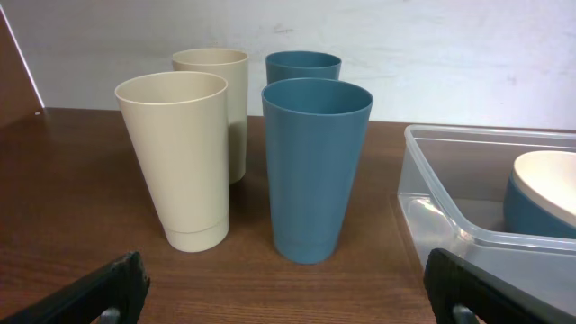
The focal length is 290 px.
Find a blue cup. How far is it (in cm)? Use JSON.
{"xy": [317, 187], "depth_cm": 23.7}
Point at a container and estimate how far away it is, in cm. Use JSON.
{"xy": [459, 157], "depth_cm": 36.4}
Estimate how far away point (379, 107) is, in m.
0.608
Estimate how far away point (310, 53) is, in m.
0.367
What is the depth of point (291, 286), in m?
0.274
